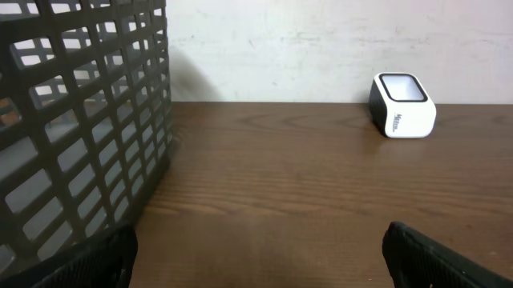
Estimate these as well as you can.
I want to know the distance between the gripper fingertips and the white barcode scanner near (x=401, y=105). The fingertips are 17.5 in from the white barcode scanner near (x=401, y=105).
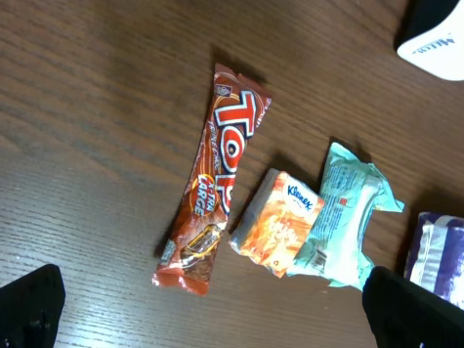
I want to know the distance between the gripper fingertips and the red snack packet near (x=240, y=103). The fingertips are 6.2 in from the red snack packet near (x=240, y=103).
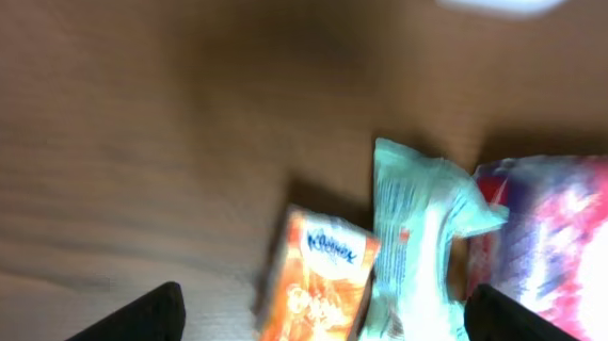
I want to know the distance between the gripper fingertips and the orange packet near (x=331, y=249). The fingertips are 3.1 in from the orange packet near (x=331, y=249).
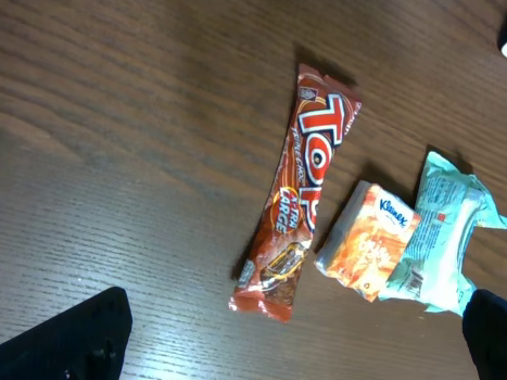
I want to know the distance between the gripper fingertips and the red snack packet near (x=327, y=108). The fingertips are 6.2 in from the red snack packet near (x=327, y=108).
